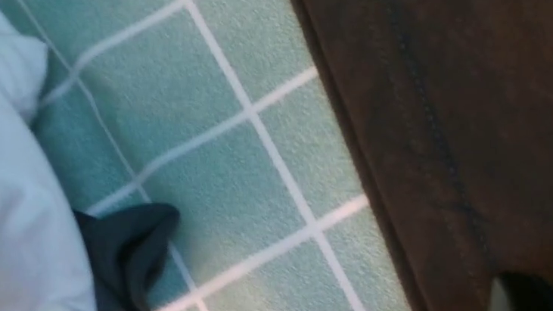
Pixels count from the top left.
(1) Distance from camera to the surface at (94, 123): does it exceed 12 cm?
Solution: yes
(2) Along the viewing direction, how far away is the surface at (203, 66) (centimetres)? Leave out the unit.
Solution: 20.1
(3) What depth would a depth sensor at the camera report for the surface at (198, 45) (centimetres)? Leave out the unit.
Solution: 20.1
